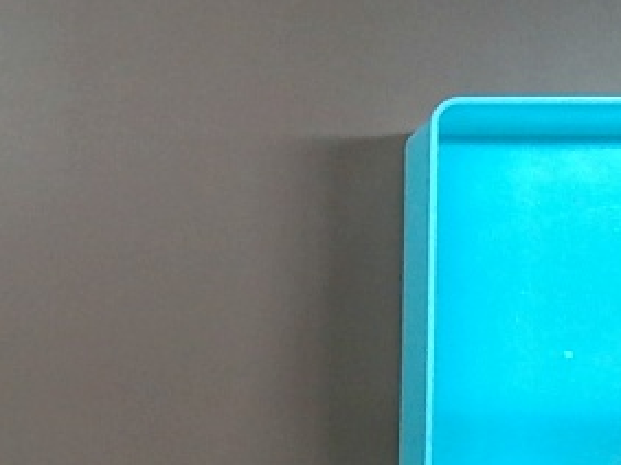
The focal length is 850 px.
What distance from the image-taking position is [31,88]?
54.7cm

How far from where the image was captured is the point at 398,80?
0.578 m

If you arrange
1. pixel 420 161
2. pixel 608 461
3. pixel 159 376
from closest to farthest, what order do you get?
pixel 420 161, pixel 159 376, pixel 608 461

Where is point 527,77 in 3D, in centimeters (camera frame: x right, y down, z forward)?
(14.1, -10.1, 58.9)

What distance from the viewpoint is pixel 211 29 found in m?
0.561

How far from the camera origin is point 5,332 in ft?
1.797

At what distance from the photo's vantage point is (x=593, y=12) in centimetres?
59.4

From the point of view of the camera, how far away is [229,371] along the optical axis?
1.862 ft

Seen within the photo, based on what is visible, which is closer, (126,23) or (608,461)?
(126,23)

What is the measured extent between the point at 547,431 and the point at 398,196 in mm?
190

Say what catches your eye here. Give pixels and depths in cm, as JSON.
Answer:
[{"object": "bin", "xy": [420, 406], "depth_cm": 50.6}]

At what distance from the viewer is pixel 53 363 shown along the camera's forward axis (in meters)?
0.552

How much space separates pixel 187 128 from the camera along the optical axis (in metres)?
0.561

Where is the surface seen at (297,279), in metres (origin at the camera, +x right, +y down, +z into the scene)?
(-0.010, 0.032, 0.572)

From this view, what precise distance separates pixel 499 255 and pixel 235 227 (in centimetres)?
17.7

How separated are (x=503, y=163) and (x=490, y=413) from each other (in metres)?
0.168

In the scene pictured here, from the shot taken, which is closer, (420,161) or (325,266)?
(420,161)

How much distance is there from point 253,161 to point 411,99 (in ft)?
0.366
